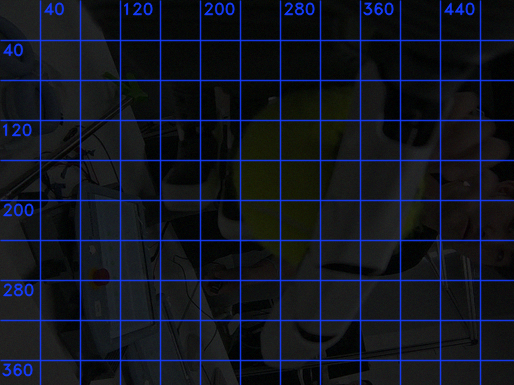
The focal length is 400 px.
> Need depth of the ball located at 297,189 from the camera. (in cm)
10.9 cm from the camera.
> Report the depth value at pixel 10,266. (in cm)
The camera is 52.4 cm from pixel 10,266.
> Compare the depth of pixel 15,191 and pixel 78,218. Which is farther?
I think pixel 78,218.
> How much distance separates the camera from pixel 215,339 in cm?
It's 138.8 cm away.
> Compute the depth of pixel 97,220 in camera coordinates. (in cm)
Estimated at 71.6 cm.
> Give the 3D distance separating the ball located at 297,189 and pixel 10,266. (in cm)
About 54.6 cm.
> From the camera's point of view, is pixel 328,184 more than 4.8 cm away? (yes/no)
yes
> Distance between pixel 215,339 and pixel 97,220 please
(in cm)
Just about 83.3 cm.
